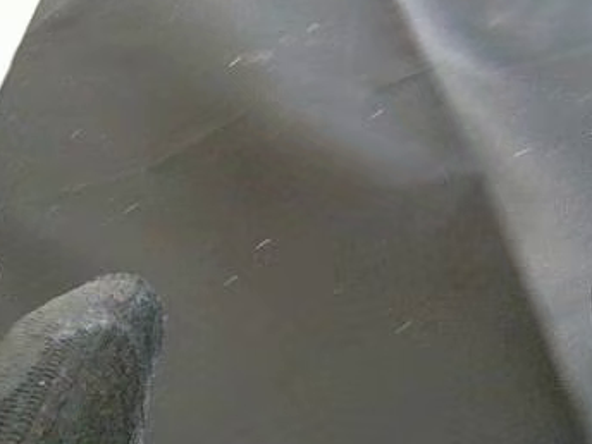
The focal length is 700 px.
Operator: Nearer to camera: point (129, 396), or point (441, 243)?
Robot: Point (129, 396), I think.
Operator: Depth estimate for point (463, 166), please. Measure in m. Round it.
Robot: Around 0.23 meters.
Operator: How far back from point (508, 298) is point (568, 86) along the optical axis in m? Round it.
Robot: It's 0.05 meters deeper.
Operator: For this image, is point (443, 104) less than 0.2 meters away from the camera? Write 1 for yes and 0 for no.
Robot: 0
